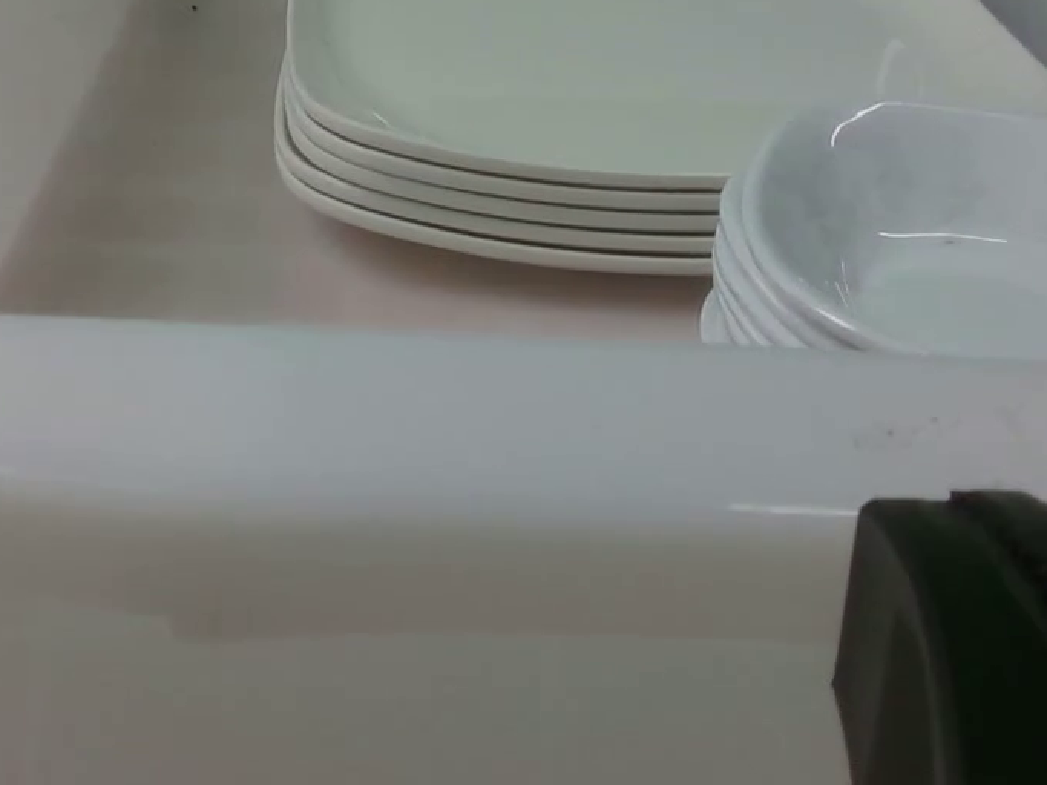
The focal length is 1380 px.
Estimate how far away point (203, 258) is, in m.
0.42
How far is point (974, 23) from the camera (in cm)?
46.8
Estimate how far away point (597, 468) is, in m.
0.13
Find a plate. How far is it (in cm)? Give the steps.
Position in the image: (572, 36)
Edge pixels: (287, 30), (1010, 35)
Size in pixels = sqrt((1010 - 287)^2 + (35 - 30)^2) = 723 px
Physical size ≈ 23.5 cm
Depth = focal length * physical size / size in pixels = 1380 * 23.5 / 723 = 44.9 cm
